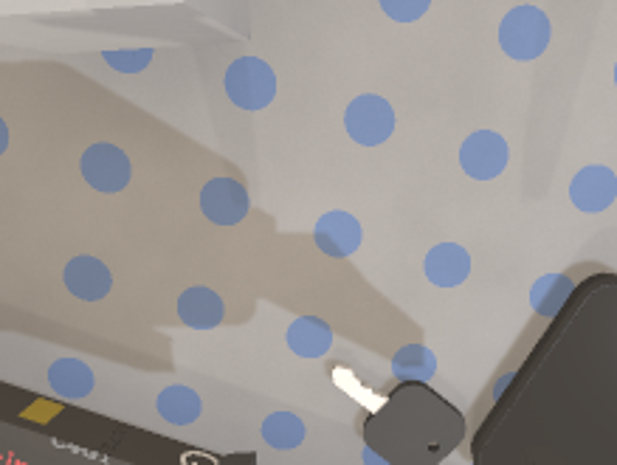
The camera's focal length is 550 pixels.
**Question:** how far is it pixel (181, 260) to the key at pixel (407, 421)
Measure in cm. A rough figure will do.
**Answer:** Around 8cm.

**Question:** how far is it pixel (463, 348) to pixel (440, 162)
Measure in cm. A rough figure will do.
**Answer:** Around 6cm.

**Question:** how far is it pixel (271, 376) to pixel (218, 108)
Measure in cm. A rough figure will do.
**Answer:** Around 8cm.

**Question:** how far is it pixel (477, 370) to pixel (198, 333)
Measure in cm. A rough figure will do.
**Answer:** Around 9cm.

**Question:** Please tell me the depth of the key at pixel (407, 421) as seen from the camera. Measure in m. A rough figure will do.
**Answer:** Around 0.17m.

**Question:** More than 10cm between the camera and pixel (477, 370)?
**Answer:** Yes.

